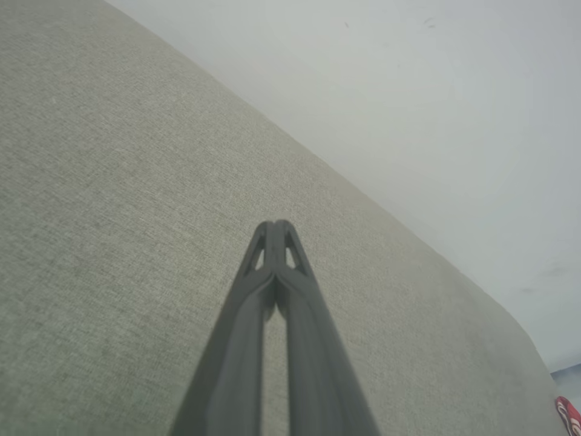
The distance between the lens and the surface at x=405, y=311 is 328 millimeters.
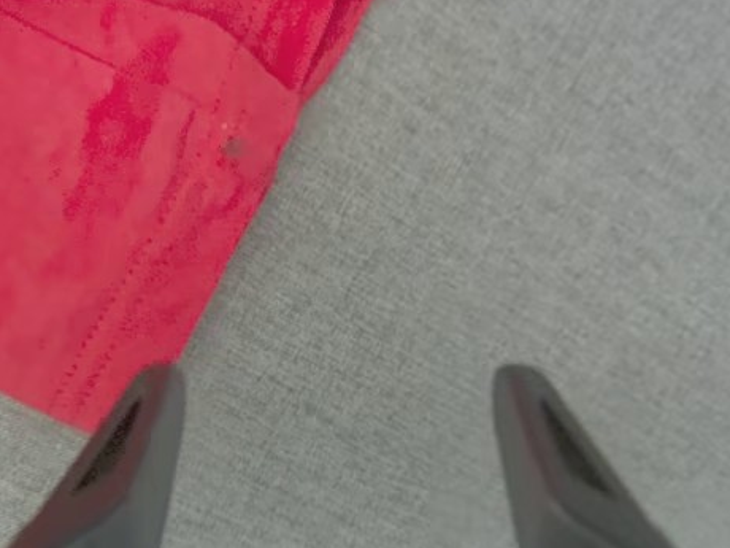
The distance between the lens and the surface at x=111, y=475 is 85 millimeters.
